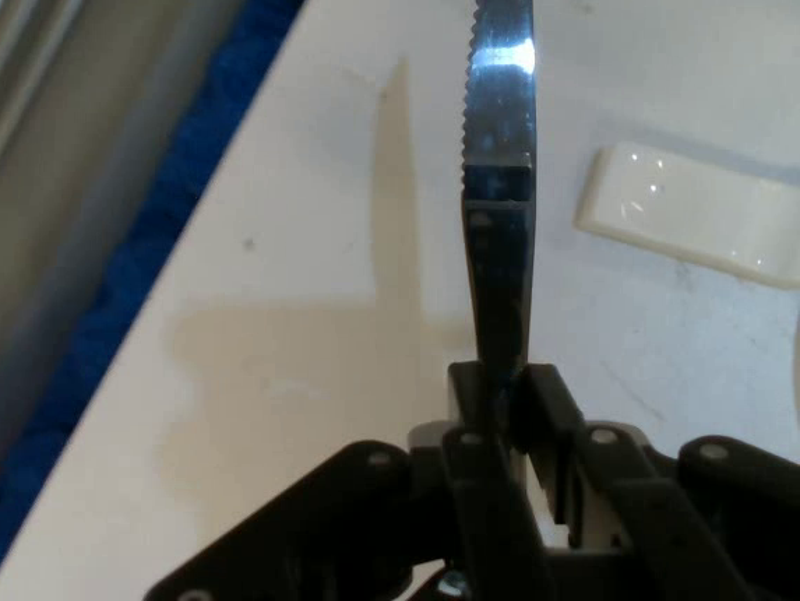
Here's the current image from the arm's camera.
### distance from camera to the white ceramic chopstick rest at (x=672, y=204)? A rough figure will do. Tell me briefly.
That's 29 cm.

